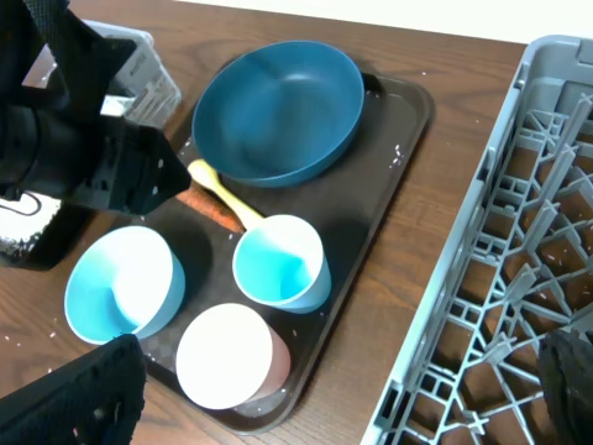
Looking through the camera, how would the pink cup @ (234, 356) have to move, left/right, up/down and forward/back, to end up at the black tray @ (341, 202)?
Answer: right by 0.084 m, up by 0.123 m and forward by 0.131 m
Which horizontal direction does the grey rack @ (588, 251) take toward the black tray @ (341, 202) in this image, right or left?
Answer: left
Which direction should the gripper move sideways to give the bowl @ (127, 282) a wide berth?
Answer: right
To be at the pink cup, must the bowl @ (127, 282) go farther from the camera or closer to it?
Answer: closer
